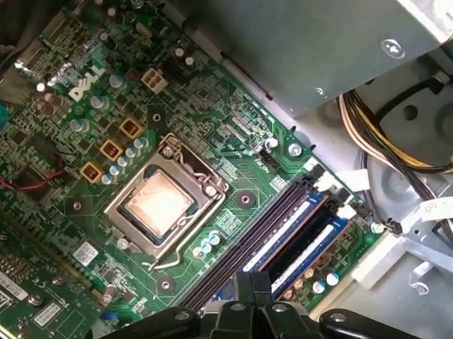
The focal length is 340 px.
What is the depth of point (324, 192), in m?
0.20
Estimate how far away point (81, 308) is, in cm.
19.1
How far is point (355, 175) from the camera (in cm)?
21.8
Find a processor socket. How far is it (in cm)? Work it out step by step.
Location: (157, 210)
Opposite edges: (131, 242), (202, 160)
Size in the image = sqrt((202 - 131)**2 + (242 - 160)**2) = 108 px
Actual size ~ 6.8 cm
Distance = focal length * actual size / size in the image = 340 * 6.8 / 108 = 21.4 cm
